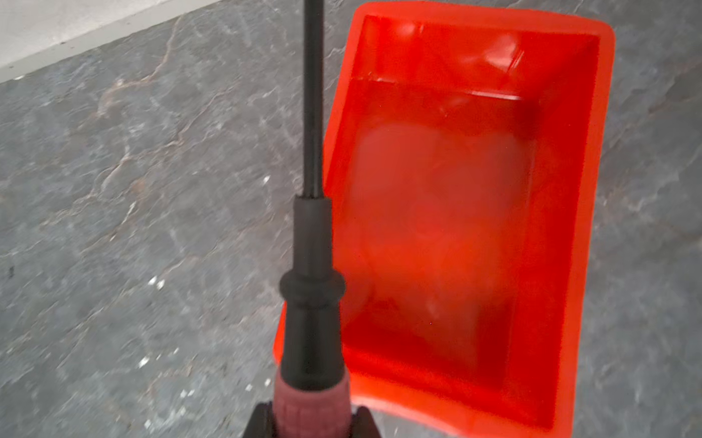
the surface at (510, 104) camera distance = 24.1 cm
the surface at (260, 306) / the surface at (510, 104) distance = 21.3 cm
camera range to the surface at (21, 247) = 25.0 cm
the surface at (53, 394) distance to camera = 22.3 cm
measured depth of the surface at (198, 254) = 23.7 cm
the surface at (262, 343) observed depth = 22.1 cm
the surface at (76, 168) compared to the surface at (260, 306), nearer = the surface at (260, 306)
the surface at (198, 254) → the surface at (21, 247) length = 15.6 cm
